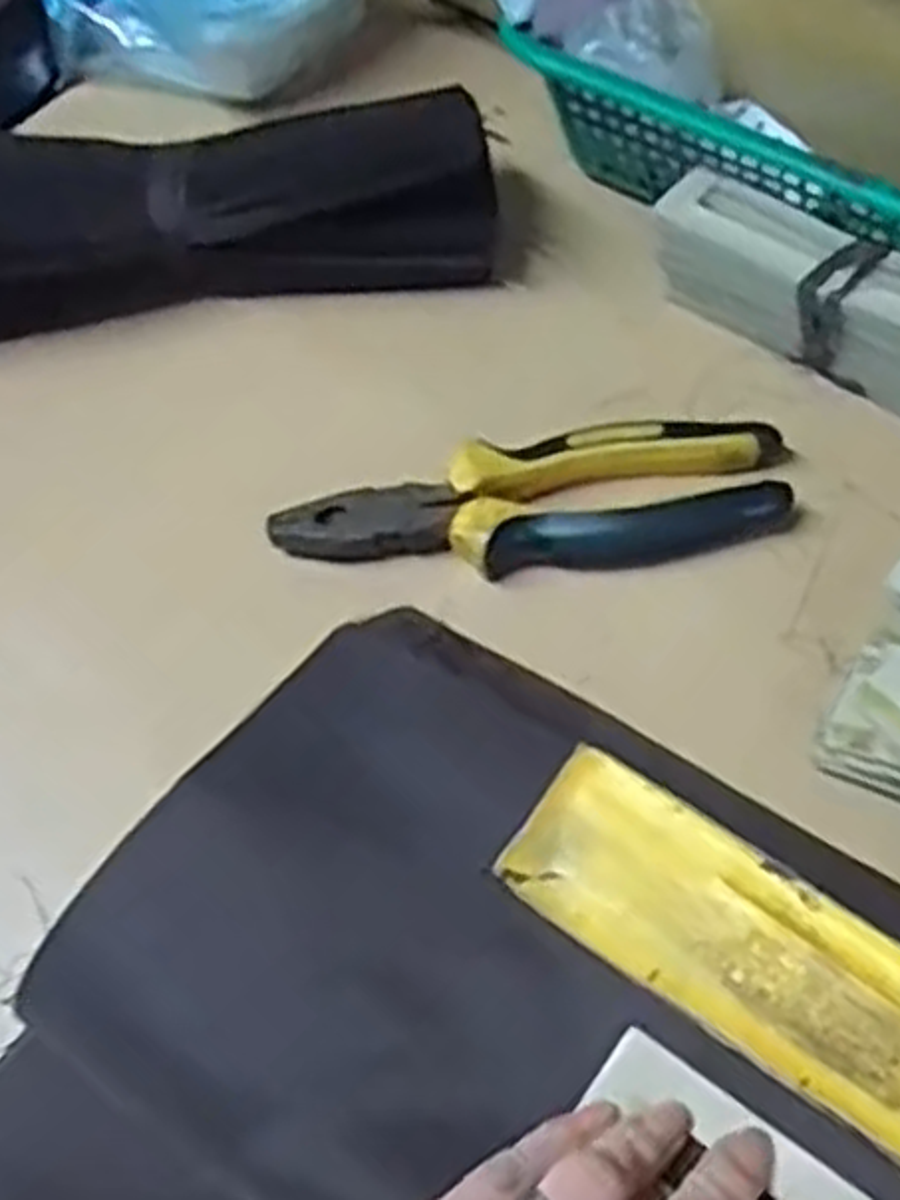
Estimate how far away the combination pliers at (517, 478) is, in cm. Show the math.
Opposite edges: (268, 538), (792, 488)
Real size across the view ≈ 20.7 cm
Size in pixels = √((792 − 268)² + (538 − 488)²) = 526 px
Focal length ≈ 1240 px
Depth = focal length × real size ÷ size in pixels = 1240 × 20.7 ÷ 526 = 48.8 cm
